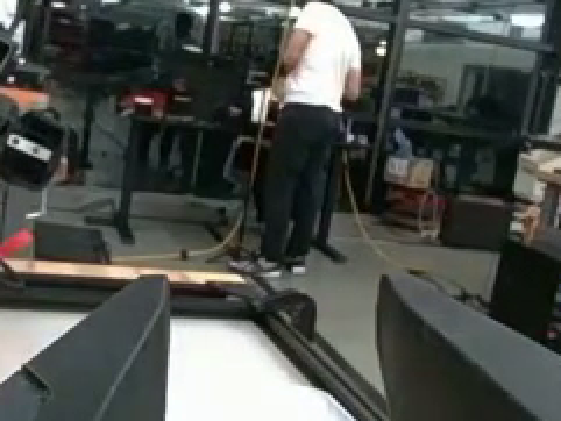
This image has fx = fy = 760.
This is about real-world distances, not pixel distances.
Distance (the spot at pixel (380, 63), the spot at pixel (359, 182)): 0.80 m
range to the spot at pixel (441, 240): 5.32 m
the spot at pixel (515, 68) distance from viewpoint: 5.37 m
the spot at pixel (380, 63) depth estimate: 5.10 m
the spot at pixel (157, 310) distance to camera: 0.09 m
sensor-to-spot at pixel (359, 182) distance: 5.18 m
viewer distance to the spot at pixel (434, 89): 5.20 m
estimated depth of the spot at pixel (334, 77): 3.89 m
